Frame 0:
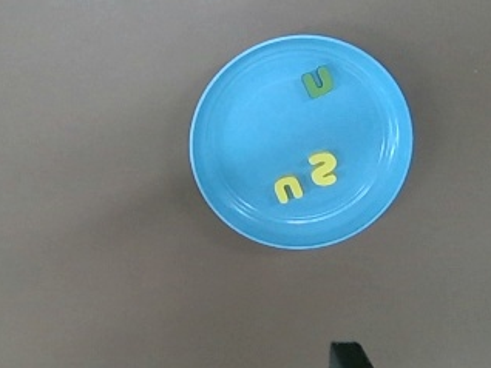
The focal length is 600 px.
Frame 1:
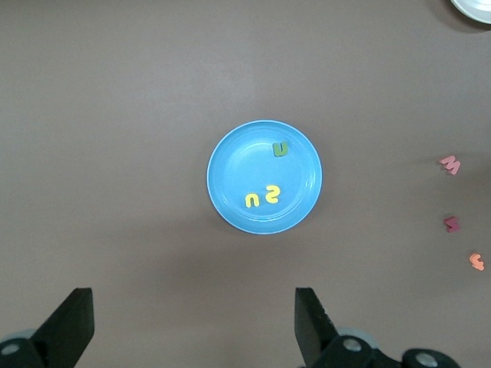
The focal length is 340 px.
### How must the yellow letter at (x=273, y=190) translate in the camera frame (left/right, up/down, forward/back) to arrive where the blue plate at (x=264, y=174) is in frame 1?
Left 17mm, up 28mm and forward 0mm

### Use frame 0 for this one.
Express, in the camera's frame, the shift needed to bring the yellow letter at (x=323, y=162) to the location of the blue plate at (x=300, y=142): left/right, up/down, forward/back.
Left 21mm, up 18mm and forward 1mm

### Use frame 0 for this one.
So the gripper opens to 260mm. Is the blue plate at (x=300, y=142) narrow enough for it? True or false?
True

